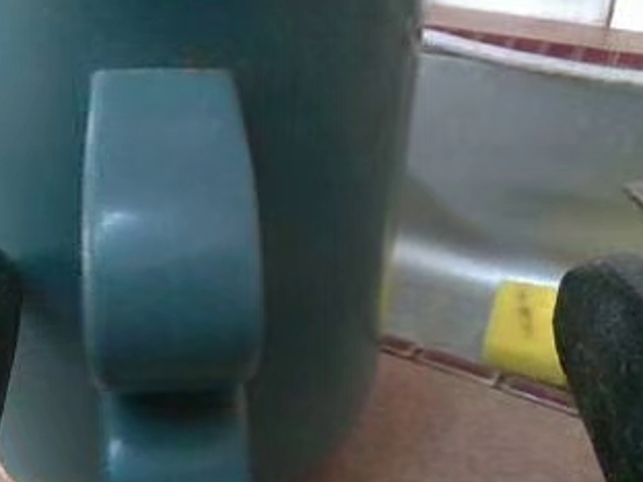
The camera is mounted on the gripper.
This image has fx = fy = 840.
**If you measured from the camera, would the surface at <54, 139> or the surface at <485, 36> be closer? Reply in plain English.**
The surface at <54, 139> is nearer the lens.

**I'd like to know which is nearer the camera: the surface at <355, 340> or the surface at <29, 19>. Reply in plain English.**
The surface at <29, 19> is nearer the lens.

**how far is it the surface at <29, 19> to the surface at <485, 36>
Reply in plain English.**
approx 446 millimeters

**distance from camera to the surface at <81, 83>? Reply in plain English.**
About 86 millimeters.

